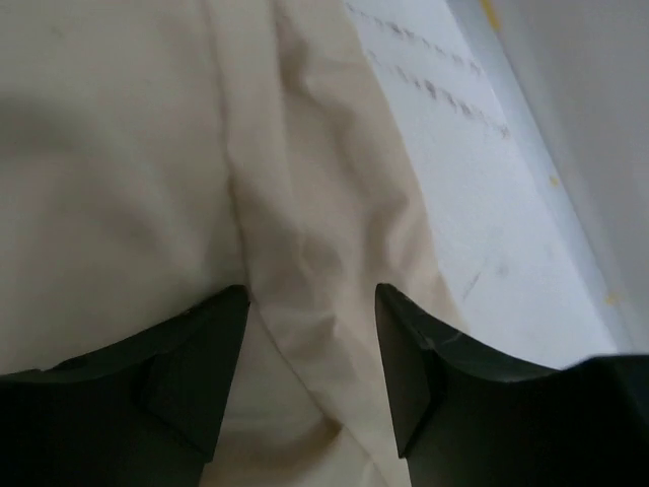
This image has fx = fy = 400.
nearer the camera, pixel 369,259 or the cloth at 132,152: The cloth at 132,152
true distance the cloth at 132,152 to pixel 369,259: 10 cm
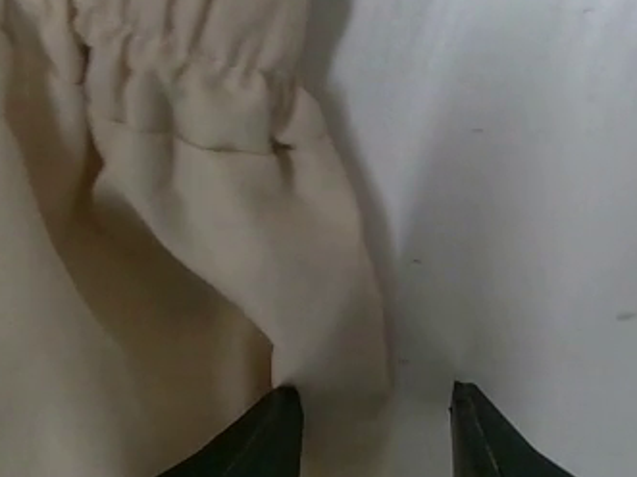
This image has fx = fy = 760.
true distance the gathered waistband at 131,10 to pixel 179,218: 3 cm
